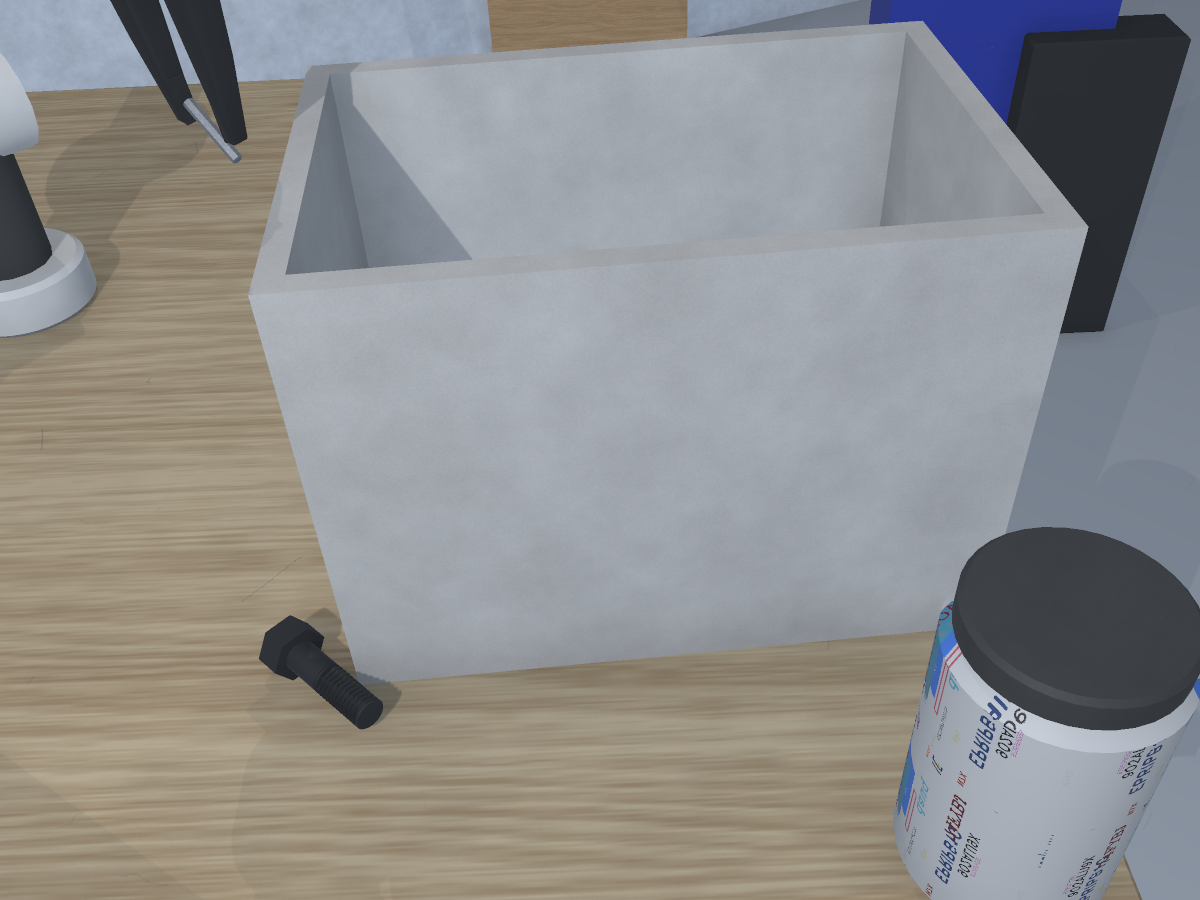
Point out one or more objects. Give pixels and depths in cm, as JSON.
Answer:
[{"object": "jar", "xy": [1045, 717], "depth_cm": 35.7}]

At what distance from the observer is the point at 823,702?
528 millimetres

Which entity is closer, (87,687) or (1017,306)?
(1017,306)

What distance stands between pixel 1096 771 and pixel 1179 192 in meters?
2.463

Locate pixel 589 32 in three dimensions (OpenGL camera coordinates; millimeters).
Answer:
(-27, 1054, -2902)

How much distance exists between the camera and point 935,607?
0.545 metres

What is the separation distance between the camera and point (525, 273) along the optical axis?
0.405 m

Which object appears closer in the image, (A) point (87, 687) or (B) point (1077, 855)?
(B) point (1077, 855)

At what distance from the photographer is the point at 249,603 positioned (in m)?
0.588

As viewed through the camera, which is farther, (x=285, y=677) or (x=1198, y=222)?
(x=1198, y=222)

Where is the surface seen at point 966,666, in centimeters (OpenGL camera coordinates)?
(12.1, -7.1, -37.8)

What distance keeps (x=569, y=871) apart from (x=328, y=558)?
164 millimetres

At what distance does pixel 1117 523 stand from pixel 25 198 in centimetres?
154.4

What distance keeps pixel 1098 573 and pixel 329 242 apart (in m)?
0.337

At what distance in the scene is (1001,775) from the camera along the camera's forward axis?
0.380 m

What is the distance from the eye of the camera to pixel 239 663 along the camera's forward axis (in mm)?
559

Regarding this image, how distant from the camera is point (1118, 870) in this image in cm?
46.1

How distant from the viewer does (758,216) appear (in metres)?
0.614
